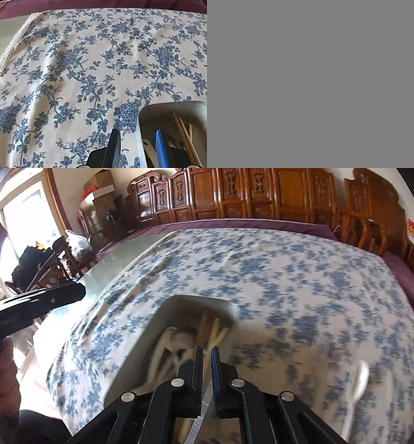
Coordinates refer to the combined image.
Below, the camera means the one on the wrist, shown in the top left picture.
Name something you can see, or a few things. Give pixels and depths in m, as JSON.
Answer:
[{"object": "blue floral tablecloth", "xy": [124, 62], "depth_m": 0.422}]

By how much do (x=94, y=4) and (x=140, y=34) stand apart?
55.6 centimetres

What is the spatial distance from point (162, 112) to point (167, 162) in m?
0.202

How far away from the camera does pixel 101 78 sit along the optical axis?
15.39 inches

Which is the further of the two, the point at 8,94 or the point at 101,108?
the point at 8,94

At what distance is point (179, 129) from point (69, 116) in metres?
0.189

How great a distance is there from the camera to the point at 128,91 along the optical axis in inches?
14.26

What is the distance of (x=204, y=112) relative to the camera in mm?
268

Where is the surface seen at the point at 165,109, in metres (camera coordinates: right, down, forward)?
(0.094, 0.039, 0.277)

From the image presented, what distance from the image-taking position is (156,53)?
0.446 m

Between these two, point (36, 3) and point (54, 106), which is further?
point (36, 3)

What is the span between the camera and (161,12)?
0.623 metres

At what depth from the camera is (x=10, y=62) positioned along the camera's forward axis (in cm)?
44.7

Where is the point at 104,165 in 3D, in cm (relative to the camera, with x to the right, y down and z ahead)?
(-0.1, 4.2, 9.1)

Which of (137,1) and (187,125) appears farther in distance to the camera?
(137,1)

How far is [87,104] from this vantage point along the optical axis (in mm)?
345

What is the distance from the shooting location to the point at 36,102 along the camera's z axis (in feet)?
1.127

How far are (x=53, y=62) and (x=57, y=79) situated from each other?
51mm
